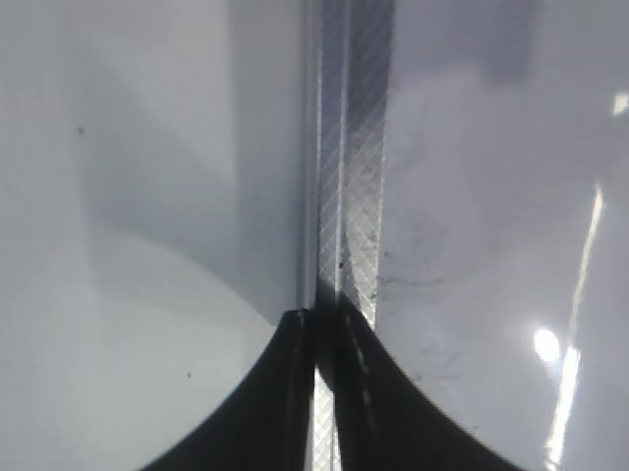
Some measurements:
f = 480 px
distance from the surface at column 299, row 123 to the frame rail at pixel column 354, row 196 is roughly 23mm
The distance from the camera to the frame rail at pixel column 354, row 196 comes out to 122mm.
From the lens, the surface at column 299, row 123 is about 115mm away.
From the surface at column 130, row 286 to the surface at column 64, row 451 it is 52mm.
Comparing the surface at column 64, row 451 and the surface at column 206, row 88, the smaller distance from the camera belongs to the surface at column 206, row 88.
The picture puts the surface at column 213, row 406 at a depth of 137mm.
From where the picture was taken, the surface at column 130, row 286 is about 120mm away.
